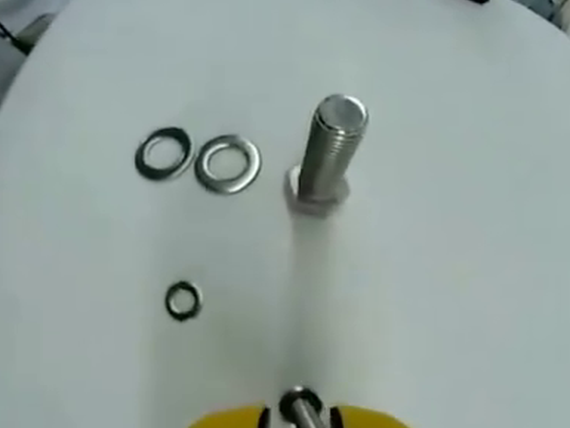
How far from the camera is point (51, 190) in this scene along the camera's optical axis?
0.519 ft

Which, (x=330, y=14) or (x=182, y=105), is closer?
(x=182, y=105)

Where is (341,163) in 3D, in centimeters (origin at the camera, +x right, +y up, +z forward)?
(2.2, 2.0, 12.1)

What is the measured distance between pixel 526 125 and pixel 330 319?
24.2 centimetres

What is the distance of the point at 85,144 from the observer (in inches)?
6.70

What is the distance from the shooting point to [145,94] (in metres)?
0.18

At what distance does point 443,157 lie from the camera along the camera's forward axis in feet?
0.60

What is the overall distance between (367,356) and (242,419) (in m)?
0.08

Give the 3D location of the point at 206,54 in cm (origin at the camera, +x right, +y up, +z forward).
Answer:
(-5.5, 11.7, 20.0)

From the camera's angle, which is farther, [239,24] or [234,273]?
[239,24]

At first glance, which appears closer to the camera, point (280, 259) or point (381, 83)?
point (280, 259)

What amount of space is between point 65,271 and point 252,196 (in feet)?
0.37

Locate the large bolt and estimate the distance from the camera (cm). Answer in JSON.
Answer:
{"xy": [326, 148], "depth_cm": 11.4}

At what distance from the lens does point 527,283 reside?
0.16 m

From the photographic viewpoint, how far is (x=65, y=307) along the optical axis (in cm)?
13.5

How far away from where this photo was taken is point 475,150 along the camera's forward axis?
0.19 metres

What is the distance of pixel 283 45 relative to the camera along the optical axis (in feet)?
0.68

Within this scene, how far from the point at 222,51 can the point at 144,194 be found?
11.9cm
